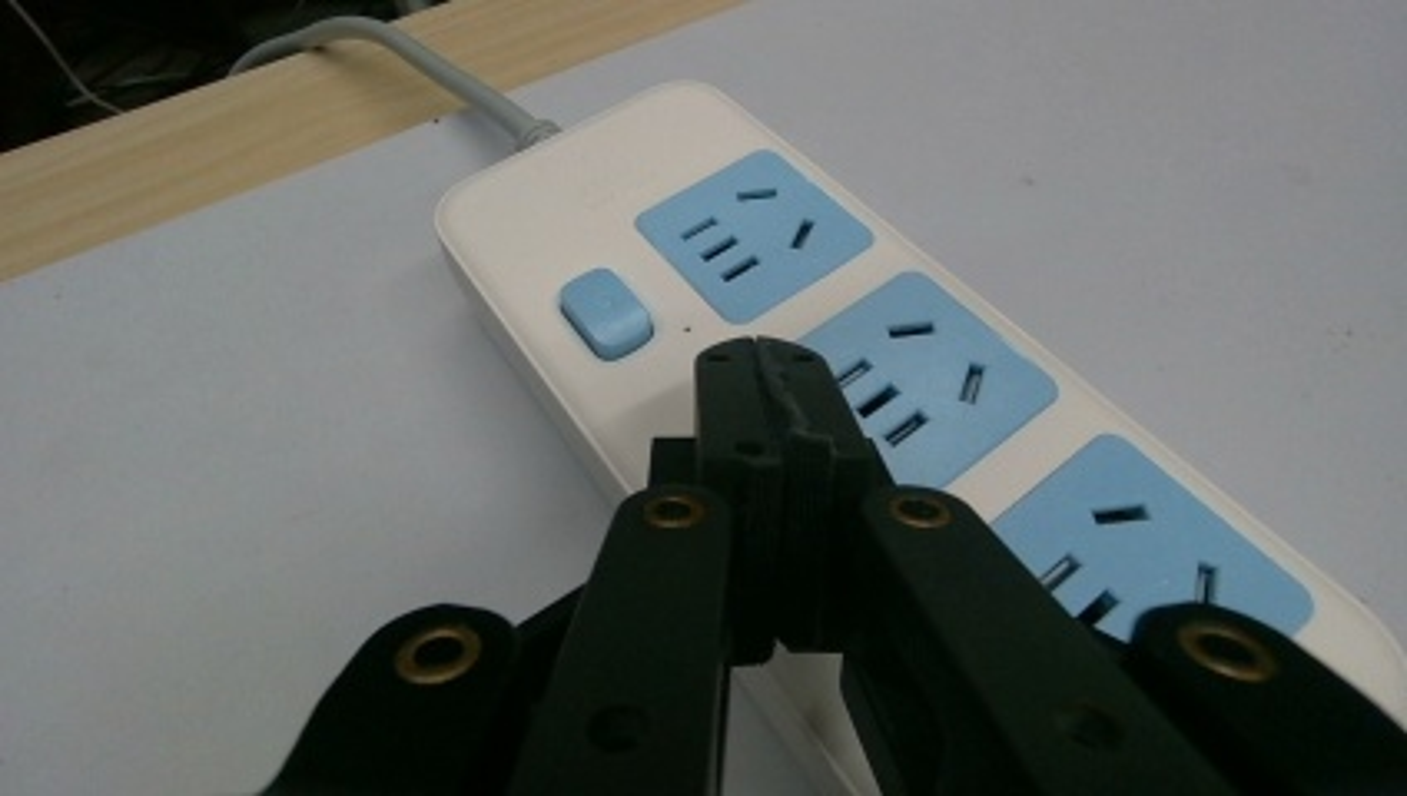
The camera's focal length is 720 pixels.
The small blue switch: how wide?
Looks like 12 millimetres.
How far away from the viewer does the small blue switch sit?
125 millimetres.
